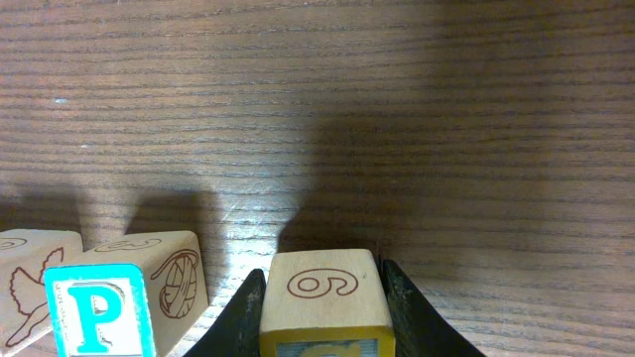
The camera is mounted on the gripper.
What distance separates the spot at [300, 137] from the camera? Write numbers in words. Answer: Ten centimetres
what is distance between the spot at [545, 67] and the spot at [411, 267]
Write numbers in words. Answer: Seven centimetres
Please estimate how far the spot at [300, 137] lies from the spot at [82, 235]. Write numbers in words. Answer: Nine centimetres
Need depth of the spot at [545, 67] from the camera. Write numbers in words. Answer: Nine centimetres
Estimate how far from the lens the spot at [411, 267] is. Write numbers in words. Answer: Ten centimetres
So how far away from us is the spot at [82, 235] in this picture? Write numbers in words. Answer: Twelve centimetres
